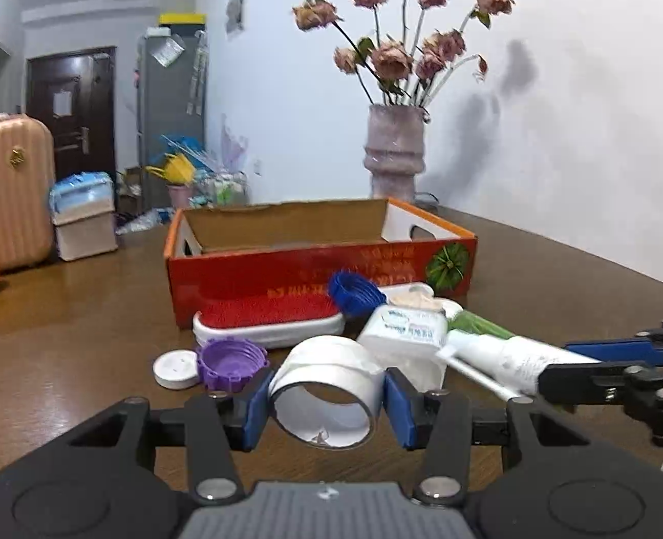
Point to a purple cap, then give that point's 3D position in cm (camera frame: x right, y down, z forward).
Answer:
(231,364), at (-7.3, 6.9, 26.7)

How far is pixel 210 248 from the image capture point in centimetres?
53.2

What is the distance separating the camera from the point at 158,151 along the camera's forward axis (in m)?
2.729

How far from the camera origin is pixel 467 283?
0.422 metres

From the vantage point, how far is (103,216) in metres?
0.513

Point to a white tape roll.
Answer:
(327,392)

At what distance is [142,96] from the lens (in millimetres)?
2548

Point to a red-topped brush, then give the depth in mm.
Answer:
[271, 317], 307 mm

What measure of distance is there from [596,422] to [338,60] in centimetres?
78.4

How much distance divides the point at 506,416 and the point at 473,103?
2.928 feet

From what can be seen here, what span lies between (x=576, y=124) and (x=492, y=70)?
244 mm

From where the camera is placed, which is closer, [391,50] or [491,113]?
[391,50]

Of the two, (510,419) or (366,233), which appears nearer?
(510,419)

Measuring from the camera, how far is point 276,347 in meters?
0.306

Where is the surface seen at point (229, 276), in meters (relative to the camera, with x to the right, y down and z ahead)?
(-0.089, 0.006, 0.326)

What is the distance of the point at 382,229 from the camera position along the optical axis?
24.05 inches

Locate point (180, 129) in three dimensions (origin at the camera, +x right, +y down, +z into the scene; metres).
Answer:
(-1.224, -1.150, 2.809)

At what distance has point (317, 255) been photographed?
0.347 m

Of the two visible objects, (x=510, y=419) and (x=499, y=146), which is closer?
(x=510, y=419)

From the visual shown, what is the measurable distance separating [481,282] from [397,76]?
0.374 metres

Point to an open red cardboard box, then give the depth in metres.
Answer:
[322, 258], 0.350 metres

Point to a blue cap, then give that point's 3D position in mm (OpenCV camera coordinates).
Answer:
(355,292), at (21, 20, 330)

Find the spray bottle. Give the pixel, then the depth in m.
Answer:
(501, 358), 0.174 m
